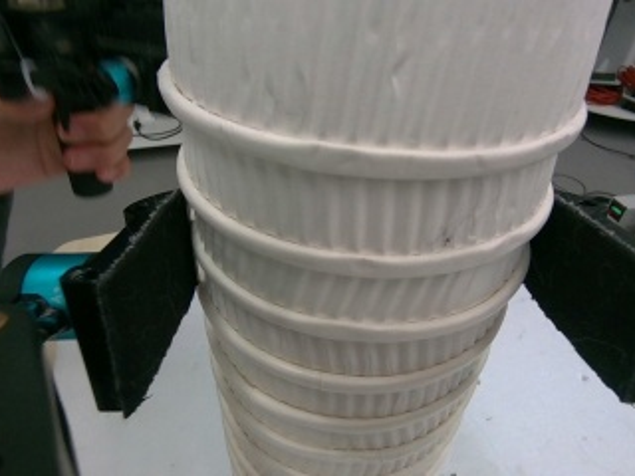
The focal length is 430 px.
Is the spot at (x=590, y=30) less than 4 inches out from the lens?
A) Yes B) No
A)
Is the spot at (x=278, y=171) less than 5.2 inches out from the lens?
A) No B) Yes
B)
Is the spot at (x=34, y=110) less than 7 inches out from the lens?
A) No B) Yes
A)
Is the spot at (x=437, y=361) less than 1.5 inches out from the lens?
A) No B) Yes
A)
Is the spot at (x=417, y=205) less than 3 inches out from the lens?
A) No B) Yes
B)
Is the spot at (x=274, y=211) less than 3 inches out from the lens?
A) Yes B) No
A)
